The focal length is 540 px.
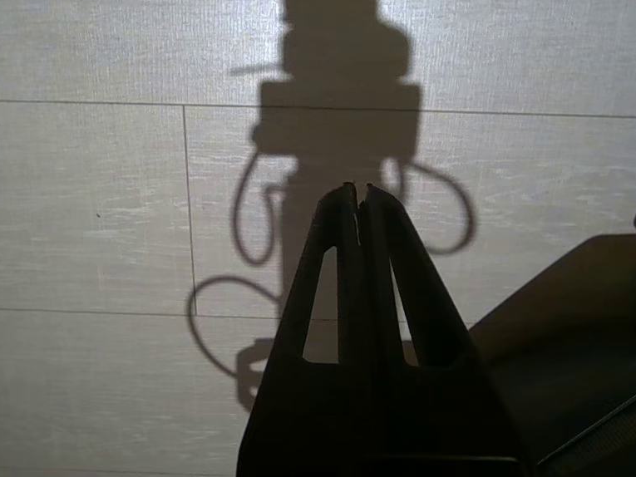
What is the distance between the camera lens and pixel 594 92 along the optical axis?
43.1 cm

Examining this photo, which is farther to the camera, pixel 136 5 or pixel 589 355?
pixel 589 355

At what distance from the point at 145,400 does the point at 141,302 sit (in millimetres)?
114

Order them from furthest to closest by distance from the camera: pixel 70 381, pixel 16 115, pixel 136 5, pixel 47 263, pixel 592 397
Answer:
pixel 70 381 → pixel 47 263 → pixel 16 115 → pixel 136 5 → pixel 592 397

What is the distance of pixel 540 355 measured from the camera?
492 millimetres

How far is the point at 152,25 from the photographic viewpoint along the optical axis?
411mm

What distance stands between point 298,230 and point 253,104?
0.377 ft

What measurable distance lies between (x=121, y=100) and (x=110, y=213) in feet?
0.326

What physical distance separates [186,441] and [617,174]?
0.487 meters

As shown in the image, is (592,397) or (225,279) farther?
(225,279)

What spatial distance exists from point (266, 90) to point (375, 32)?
96 mm

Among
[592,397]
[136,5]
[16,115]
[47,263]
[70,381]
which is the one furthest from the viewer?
[70,381]

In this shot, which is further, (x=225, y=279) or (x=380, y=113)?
(x=225, y=279)

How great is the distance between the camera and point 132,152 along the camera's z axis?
1.475ft

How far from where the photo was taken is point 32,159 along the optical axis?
453 mm

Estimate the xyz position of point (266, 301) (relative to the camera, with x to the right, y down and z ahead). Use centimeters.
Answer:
(-4.8, 5.8, 50.3)

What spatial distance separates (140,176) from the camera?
1.501 feet

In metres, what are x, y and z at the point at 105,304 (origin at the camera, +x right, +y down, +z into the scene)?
(-0.200, 0.062, 0.505)

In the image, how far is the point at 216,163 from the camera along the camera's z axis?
0.453 meters

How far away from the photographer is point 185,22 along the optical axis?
16.17 inches

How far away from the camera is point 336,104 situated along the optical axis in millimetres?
435

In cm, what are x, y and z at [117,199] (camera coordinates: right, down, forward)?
(-17.4, -3.4, 46.5)

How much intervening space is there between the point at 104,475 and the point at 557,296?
19.93 inches
